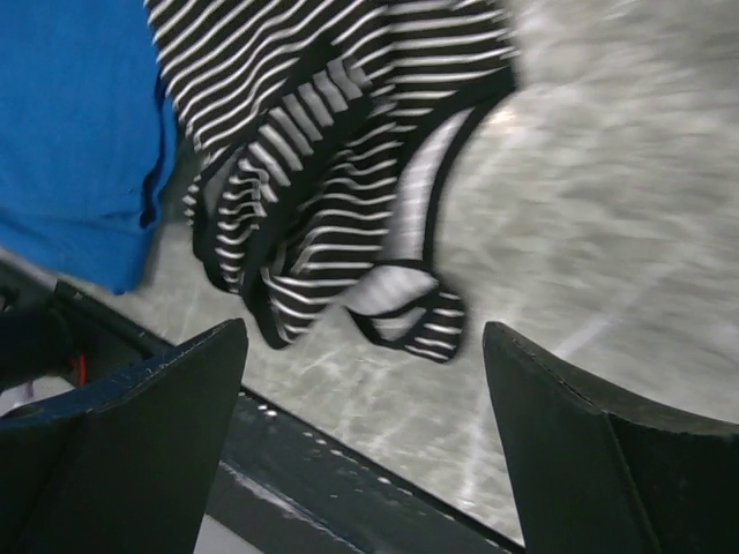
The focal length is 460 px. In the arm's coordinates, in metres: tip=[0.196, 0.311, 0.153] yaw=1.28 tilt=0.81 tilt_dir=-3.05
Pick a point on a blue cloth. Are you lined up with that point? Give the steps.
Blue cloth: pixel (88, 126)
Going straight down, the gripper lands at: (444, 281)
Error right in the picture ≈ -0.255 m
Error up in the picture ≈ 0.099 m
Picture right, in the arm's axes = (cos(yaw), sin(yaw)) = (cos(1.28), sin(1.28)) = (0.287, 0.958)
Picture up, in the arm's axes = (-sin(yaw), cos(yaw)) = (-0.958, 0.287)
Move = error right × picture right + error up × picture up = -0.255 × (0.287, 0.958) + 0.099 × (-0.958, 0.287) = (-0.168, -0.216) m
New position = tip + move = (0.196, 0.311) + (-0.168, -0.216) = (0.028, 0.095) m
Distance to move = √((-0.168)² + (-0.216)²) = 0.274 m
Lined up (within 0.02 m)? 0.274 ≥ 0.02, so no
